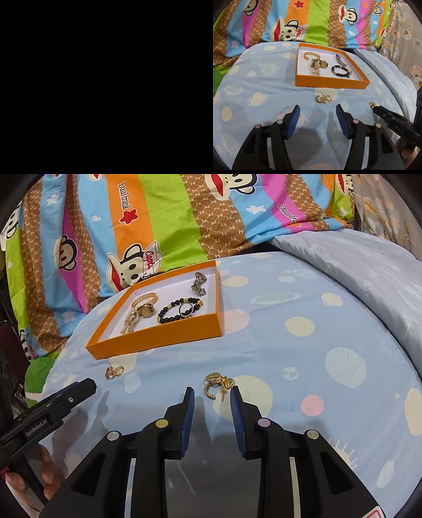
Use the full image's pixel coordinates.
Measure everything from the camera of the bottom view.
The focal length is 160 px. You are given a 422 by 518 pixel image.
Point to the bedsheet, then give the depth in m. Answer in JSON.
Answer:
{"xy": [290, 346], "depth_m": 0.148}

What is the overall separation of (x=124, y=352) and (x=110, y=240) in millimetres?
471

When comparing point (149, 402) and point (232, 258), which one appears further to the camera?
point (232, 258)

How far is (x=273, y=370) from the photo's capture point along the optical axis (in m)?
0.14

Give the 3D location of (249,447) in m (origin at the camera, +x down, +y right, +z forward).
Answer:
(0.044, 0.017, 0.064)

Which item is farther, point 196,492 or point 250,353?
point 250,353

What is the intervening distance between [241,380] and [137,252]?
1.709 feet

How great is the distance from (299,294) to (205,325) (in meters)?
0.15

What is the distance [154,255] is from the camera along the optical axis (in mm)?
439

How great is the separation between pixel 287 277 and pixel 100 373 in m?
0.34

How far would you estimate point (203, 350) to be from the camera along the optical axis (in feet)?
0.57

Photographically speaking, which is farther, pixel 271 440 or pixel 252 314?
pixel 252 314

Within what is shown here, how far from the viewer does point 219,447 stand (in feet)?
0.34

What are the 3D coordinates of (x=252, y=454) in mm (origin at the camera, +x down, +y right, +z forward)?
(47, 19, 63)

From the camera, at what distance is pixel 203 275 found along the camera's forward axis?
0.30 metres

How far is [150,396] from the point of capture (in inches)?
5.93

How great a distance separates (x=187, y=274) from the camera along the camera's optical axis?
319 millimetres

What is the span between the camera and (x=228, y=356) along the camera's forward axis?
0.522 ft
